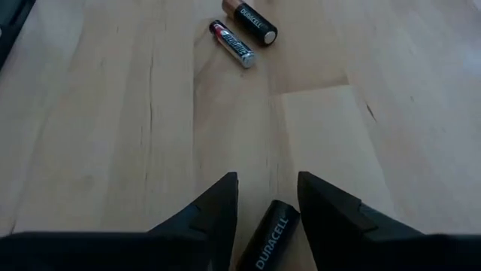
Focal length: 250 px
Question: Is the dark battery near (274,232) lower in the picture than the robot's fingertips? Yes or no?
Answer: yes

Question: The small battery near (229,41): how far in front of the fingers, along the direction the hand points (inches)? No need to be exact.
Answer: 3

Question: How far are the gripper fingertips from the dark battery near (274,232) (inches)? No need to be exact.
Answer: 1

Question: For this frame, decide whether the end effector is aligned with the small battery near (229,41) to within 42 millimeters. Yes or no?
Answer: no

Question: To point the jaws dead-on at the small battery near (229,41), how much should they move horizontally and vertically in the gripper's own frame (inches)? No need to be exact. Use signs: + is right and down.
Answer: -1, -2

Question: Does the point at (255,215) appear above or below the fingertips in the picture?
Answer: below

